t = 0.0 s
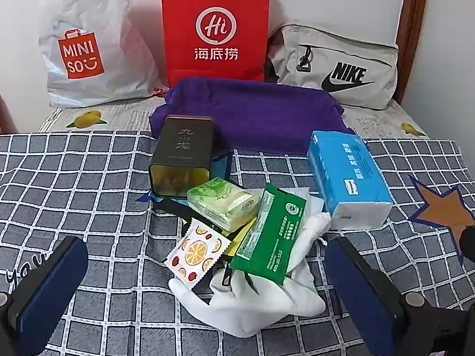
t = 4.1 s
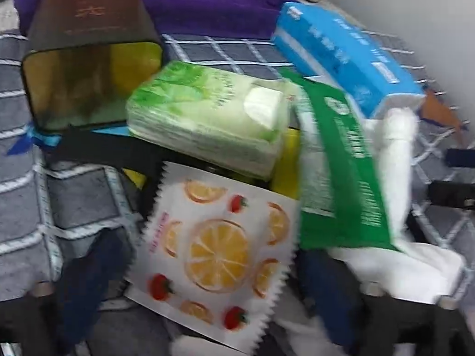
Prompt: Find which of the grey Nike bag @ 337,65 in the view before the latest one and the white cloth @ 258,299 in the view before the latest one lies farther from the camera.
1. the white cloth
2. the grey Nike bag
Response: 2

